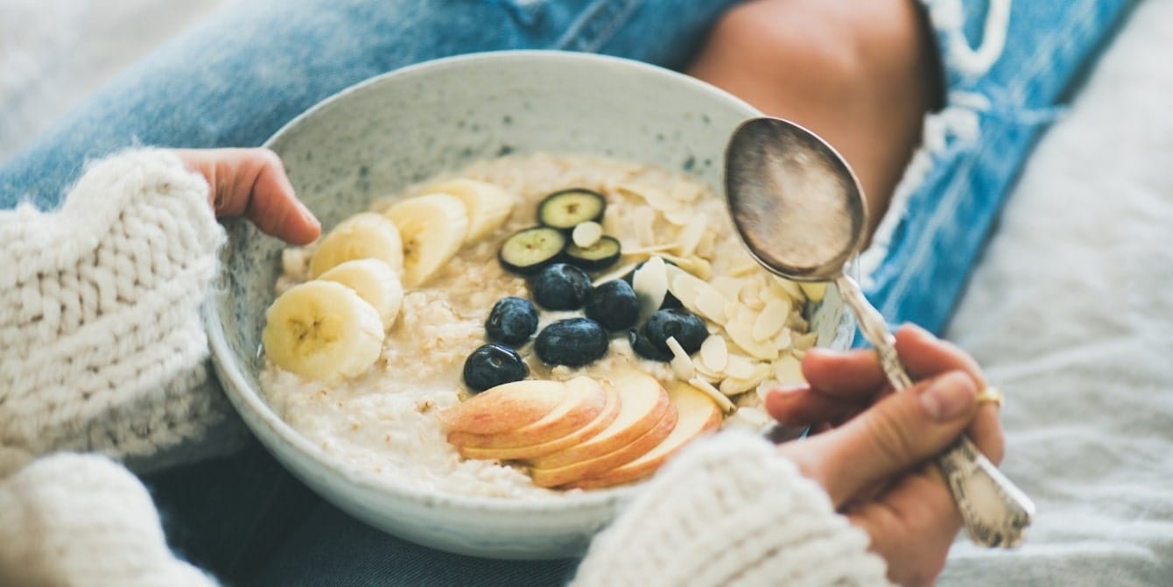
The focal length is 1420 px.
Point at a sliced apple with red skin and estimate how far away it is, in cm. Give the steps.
Location: (558, 442)
Edges: (461, 456), (618, 413)
Size in the image = √((618 - 461)² + (456 - 413)²) = 163 px
Real size ≈ 4.4 cm
Depth = focal length × real size / size in the image = 1420 × 4.4 / 163 = 38.3 cm
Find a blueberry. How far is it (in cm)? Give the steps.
Location: (572, 342)
Edges: (534, 346), (607, 338)
Size in the image = √((607 - 534)² + (346 - 338)²) = 73 px
Real size ≈ 2.1 cm
Depth = focal length × real size / size in the image = 1420 × 2.1 / 73 = 40.8 cm
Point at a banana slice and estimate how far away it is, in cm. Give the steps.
Location: (323, 331)
Edges: (265, 324), (382, 339)
Size in the image = √((382 - 265)² + (339 - 324)²) = 118 px
Real size ≈ 3.4 cm
Depth = focal length × real size / size in the image = 1420 × 3.4 / 118 = 40.9 cm
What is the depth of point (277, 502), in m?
0.455
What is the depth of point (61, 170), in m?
0.460
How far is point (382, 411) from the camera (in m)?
0.398
